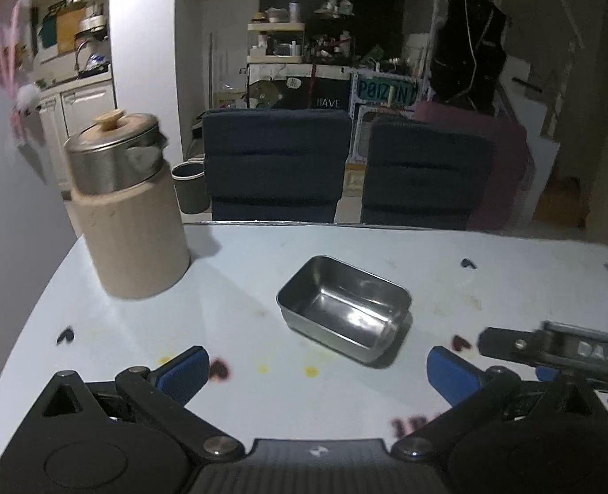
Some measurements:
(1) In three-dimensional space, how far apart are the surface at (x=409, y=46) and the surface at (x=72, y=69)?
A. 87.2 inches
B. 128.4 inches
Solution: A
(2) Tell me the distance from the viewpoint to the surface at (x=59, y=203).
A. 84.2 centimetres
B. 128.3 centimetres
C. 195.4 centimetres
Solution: A
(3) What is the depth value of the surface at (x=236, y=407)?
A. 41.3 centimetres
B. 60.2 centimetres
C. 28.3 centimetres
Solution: C
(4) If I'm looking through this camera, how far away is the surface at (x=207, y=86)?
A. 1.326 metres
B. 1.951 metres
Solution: B
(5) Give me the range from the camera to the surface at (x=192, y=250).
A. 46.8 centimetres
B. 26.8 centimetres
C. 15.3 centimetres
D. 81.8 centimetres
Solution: A
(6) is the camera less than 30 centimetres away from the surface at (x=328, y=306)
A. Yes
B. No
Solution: B
